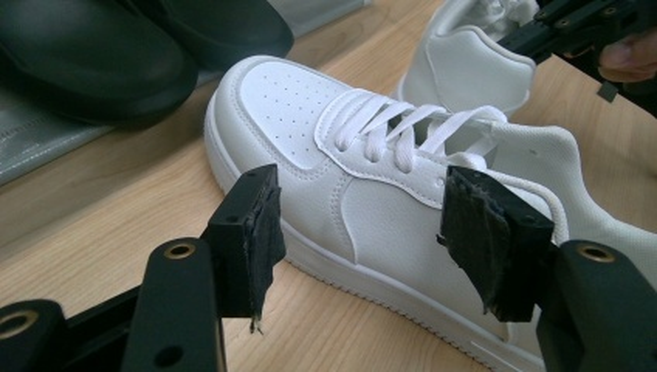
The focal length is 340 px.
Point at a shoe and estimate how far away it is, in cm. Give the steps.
Pixel: (290, 120)
Endpoints: (377, 301), (475, 109)
Apparent size = √((475 − 377)² + (301 − 109)²) = 216 px
True size ≈ 11.2 cm
Depth = focal length × true size ÷ apparent size = 340 × 11.2 ÷ 216 = 17.6 cm
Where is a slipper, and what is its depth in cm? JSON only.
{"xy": [92, 61], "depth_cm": 19.2}
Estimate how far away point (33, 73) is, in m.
0.18
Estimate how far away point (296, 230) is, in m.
0.17
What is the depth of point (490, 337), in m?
0.16
